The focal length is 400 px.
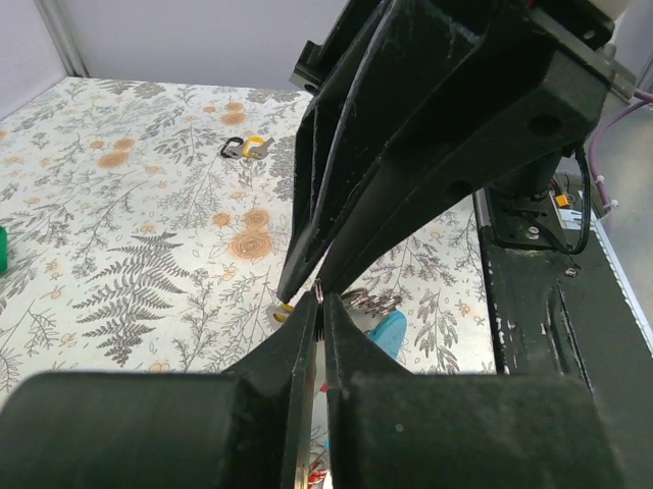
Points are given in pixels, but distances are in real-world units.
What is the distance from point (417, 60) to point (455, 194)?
4.7cm

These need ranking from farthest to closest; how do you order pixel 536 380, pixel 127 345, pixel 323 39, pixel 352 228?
pixel 323 39 → pixel 127 345 → pixel 352 228 → pixel 536 380

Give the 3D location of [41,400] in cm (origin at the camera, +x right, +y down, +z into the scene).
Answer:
(-2.4, 1.3, 3.3)

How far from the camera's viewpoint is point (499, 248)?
1.326ft

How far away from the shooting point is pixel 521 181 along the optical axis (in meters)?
0.430

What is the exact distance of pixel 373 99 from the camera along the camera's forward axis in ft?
0.352

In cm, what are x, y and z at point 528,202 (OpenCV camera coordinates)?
(22.1, -5.3, 43.8)

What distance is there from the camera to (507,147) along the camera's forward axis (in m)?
0.108

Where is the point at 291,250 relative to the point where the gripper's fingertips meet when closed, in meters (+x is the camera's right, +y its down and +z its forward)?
(-0.011, -0.018, 0.010)

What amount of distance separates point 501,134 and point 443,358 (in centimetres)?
24.9

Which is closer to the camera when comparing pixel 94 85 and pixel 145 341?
pixel 145 341

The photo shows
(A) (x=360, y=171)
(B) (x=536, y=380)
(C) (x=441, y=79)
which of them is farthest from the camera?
(A) (x=360, y=171)

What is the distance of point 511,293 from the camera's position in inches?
14.28

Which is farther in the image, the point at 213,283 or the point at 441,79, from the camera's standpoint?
the point at 213,283

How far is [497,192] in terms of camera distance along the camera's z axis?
454mm

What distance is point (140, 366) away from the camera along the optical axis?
31.6cm

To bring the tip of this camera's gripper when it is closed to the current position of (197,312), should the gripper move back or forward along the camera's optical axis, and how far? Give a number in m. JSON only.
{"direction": "forward", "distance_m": 0.203}

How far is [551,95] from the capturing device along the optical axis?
0.303 ft

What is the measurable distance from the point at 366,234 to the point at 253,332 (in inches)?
8.76

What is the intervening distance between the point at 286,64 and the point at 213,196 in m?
0.355

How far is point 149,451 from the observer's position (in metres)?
0.030

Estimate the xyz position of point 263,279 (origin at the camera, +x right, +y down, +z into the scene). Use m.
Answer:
(-0.062, 0.029, 0.378)

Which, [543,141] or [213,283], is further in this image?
[213,283]

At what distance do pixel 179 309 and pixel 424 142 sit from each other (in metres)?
0.295

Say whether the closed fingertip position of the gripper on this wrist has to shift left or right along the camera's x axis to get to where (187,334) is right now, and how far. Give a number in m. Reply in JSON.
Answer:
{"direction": "left", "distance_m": 0.117}

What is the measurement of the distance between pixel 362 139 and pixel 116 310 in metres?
0.322

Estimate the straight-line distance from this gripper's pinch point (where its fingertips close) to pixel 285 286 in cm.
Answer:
1.6
